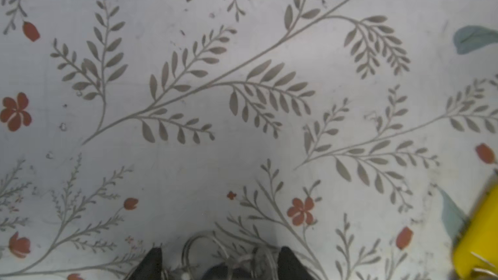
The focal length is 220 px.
gripper translation to the yellow-tagged key (inches): right 4.5, up 0.2 and forward 0.1
